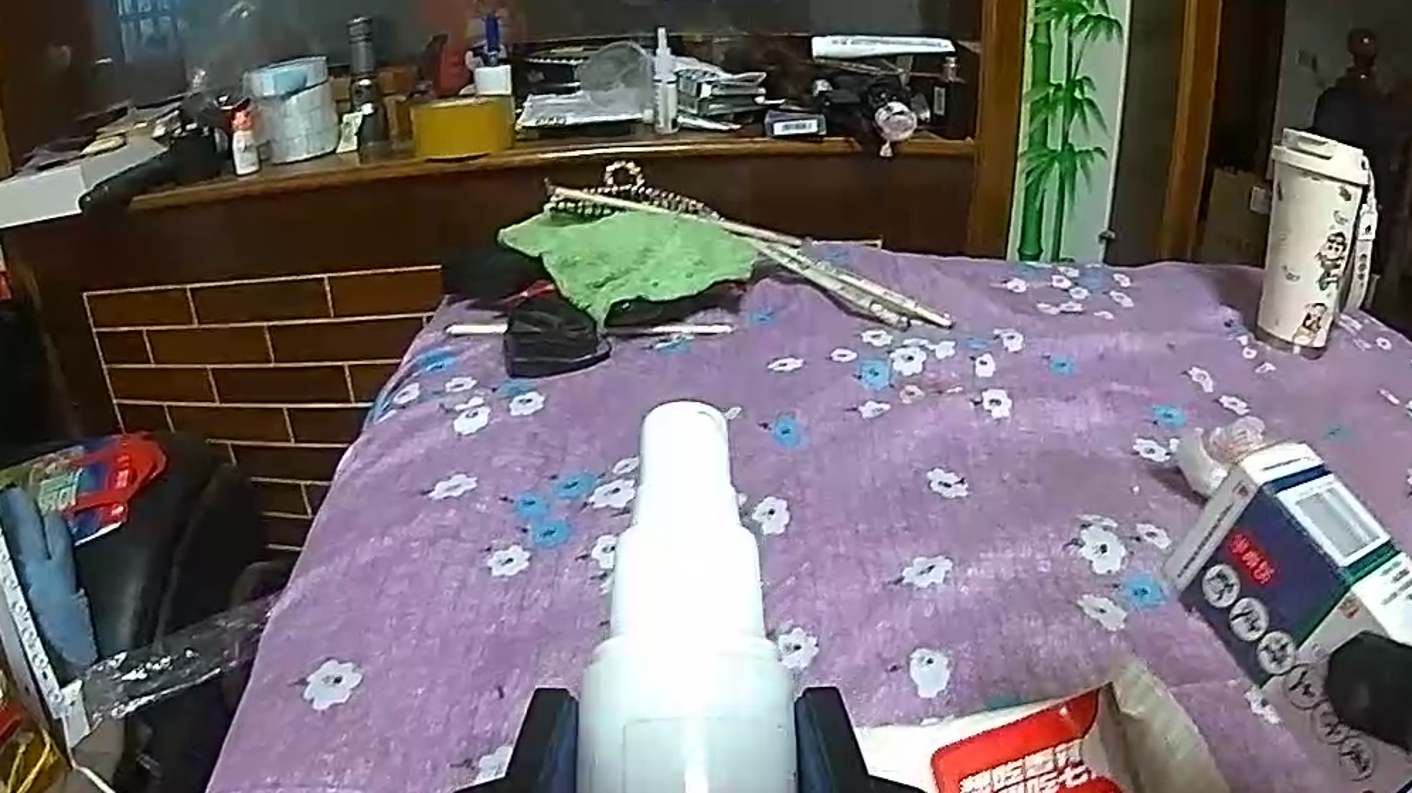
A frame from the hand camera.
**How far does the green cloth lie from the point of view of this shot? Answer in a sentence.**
It's 22.7 inches away.

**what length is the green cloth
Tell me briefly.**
Probably 5.6 inches.

